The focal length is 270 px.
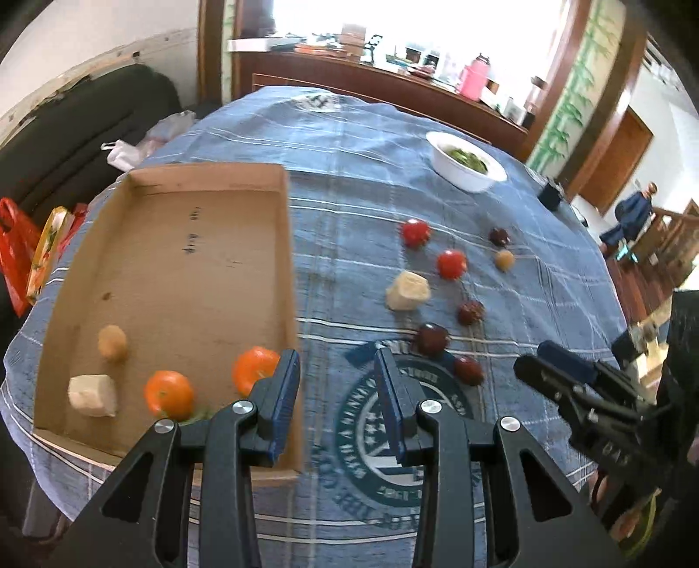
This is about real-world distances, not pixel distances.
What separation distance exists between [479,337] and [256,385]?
222mm

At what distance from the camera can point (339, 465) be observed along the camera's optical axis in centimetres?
15.5

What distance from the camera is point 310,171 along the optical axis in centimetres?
33.6

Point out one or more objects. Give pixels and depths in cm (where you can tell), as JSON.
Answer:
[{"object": "cardboard tray", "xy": [175, 262], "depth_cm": 21.9}, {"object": "pale chunk", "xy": [93, 396]}, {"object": "small tan fruit", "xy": [112, 343], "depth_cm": 14.3}, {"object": "blue checked tablecloth", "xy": [350, 184], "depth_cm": 33.4}]

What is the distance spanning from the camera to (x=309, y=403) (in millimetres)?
179

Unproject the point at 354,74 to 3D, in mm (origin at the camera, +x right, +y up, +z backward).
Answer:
(63, 707, -692)

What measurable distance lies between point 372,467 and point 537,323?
252mm

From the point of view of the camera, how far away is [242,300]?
213 millimetres

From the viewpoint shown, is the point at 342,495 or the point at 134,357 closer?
the point at 342,495

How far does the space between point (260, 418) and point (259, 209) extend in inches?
9.73

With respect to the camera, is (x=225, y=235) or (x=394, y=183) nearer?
(x=225, y=235)

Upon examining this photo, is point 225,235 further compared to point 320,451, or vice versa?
point 225,235

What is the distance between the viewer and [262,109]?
41.5 centimetres

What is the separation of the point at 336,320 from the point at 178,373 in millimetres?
131

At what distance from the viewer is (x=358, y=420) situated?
177 mm

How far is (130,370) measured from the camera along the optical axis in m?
0.155

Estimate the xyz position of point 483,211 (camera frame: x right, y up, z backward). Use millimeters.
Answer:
(224, 114, -354)

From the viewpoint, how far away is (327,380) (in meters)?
0.191
